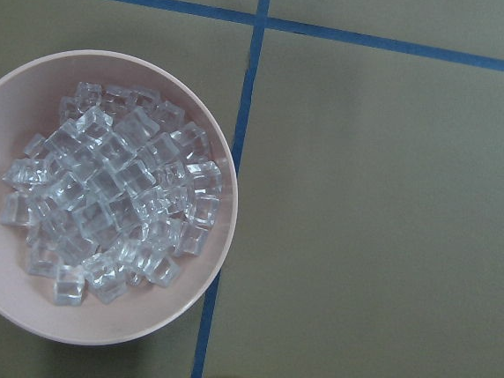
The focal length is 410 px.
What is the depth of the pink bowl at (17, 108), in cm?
27.8
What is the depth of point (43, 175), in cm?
31.7
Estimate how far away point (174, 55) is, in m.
0.37
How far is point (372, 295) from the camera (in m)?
0.38
